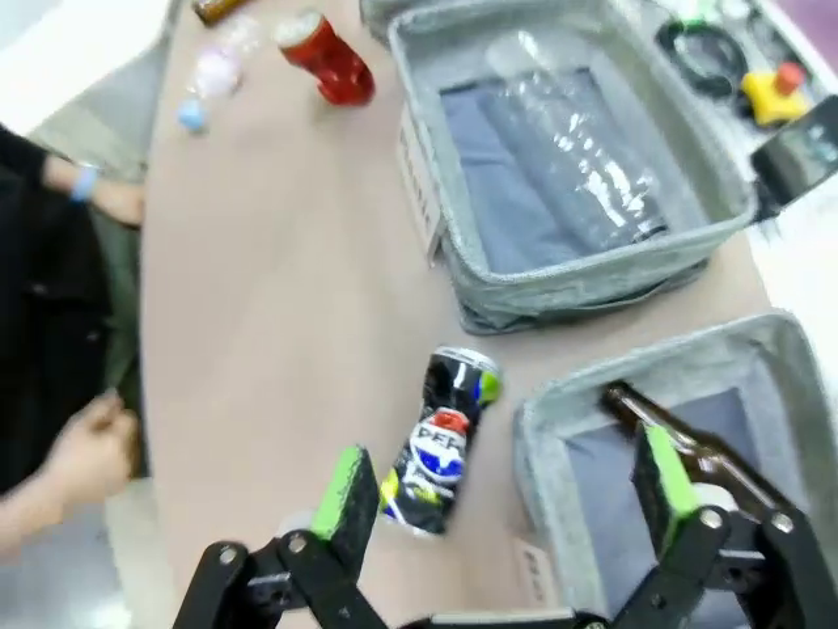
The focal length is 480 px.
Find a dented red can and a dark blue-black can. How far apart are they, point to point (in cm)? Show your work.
Dented red can: pixel (324, 55), depth ≈ 36.7 cm
Dark blue-black can: pixel (439, 442), depth ≈ 30.9 cm
Gap in the image plane ≈ 32.8 cm
Depth gap = 36.7 − 30.9 = 5.8 cm
Total distance = √(gap in the image plane² + depth gap²) = √(32.8² + 5.8²) = 33.3 cm
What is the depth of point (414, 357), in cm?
38.0
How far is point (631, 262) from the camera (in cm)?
27.5
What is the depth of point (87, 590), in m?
1.13
